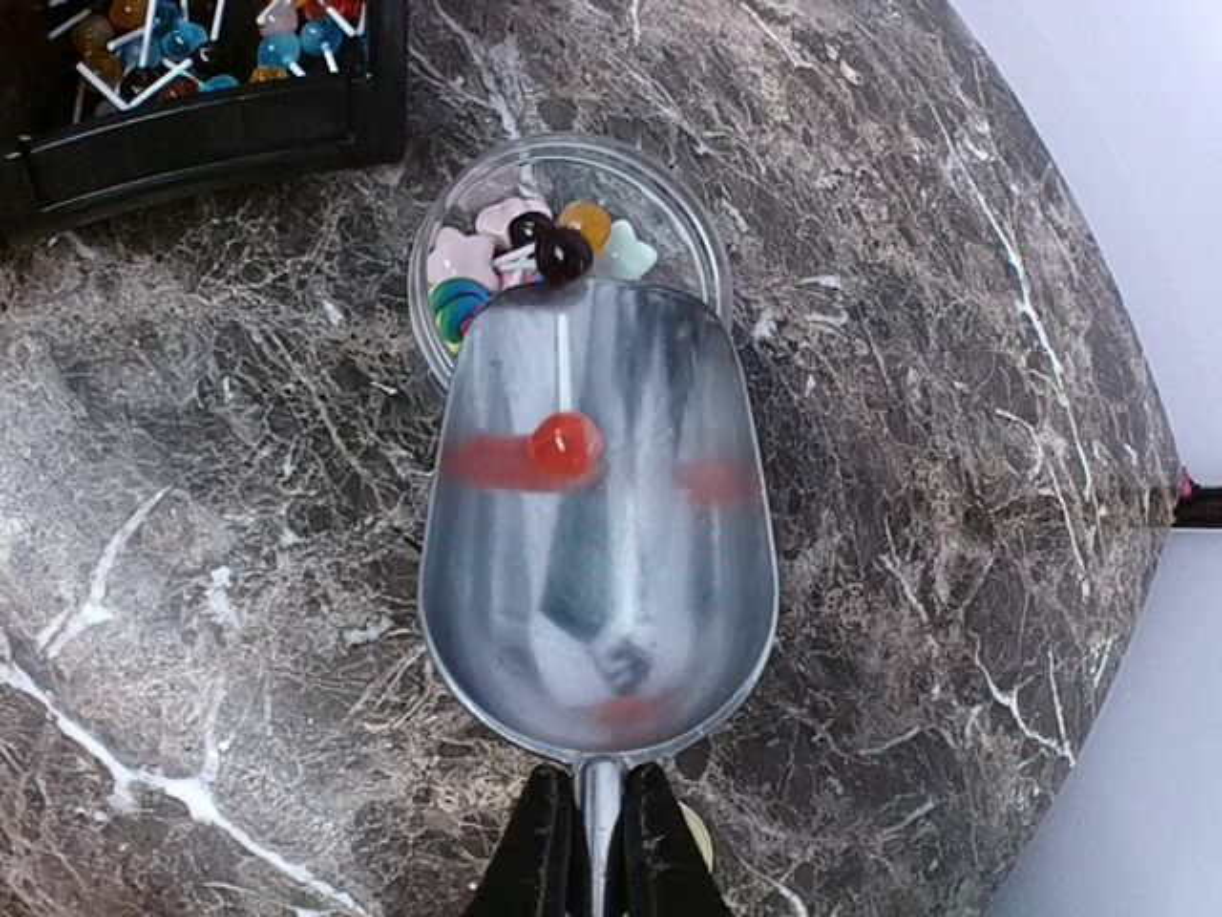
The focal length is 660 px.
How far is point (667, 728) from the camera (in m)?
0.093
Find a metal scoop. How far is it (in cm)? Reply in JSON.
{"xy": [602, 574], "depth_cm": 10.8}
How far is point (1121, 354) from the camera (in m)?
0.376
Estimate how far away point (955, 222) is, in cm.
30.1
